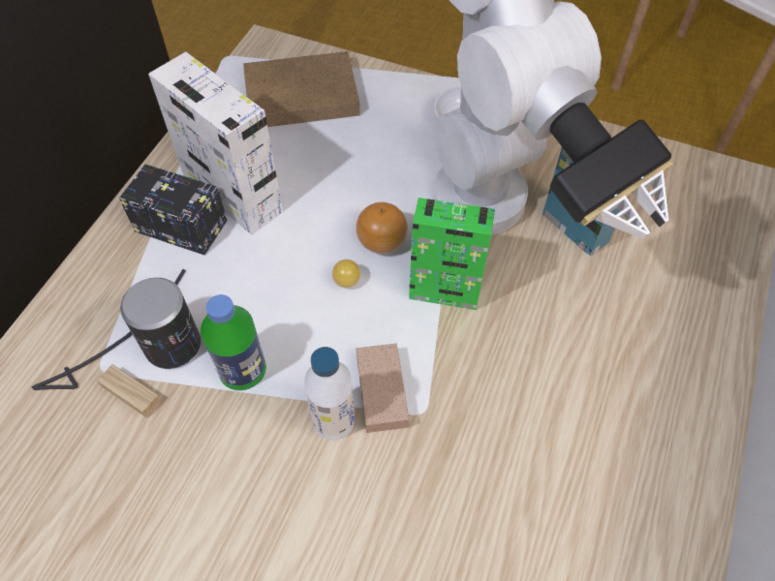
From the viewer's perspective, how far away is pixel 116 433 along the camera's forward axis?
0.893m

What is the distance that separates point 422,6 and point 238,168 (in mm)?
1849

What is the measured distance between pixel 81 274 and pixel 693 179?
3.018 ft

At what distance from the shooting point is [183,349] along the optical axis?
0.914 m

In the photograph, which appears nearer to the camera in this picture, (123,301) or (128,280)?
(123,301)

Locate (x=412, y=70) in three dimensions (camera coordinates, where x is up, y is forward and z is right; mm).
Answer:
(382, 1257, 43)

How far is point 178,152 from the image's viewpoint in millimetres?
1063

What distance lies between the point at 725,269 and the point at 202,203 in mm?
737

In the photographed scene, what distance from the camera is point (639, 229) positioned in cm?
74.4

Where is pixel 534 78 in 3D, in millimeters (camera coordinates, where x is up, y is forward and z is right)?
(217, 744, 150)

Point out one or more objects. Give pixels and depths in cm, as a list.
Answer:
- block (129, 390): 90.2 cm

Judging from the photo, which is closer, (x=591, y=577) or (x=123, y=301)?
(x=591, y=577)

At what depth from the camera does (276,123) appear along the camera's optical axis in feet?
3.858

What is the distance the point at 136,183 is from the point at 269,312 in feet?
0.858

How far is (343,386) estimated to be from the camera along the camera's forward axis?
2.600 feet

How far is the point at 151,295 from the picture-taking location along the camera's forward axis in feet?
2.859

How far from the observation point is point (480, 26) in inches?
32.33

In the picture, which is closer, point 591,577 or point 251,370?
point 591,577
